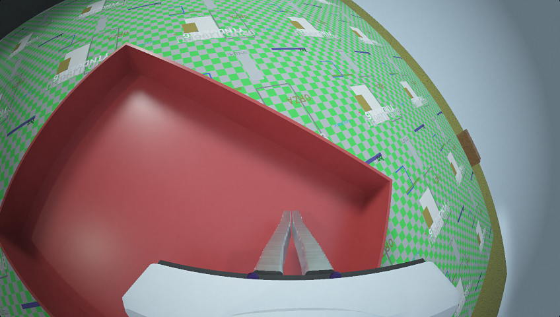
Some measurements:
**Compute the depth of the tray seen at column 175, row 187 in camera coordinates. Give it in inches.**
around 5.8 in

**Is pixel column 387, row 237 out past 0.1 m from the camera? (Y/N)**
Y

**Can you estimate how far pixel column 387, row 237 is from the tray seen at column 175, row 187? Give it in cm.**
around 23.0 cm

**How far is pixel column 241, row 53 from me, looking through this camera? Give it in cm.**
around 24.2 cm

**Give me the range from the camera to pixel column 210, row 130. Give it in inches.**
around 7.0 in

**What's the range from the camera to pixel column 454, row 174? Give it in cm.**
around 33.1 cm

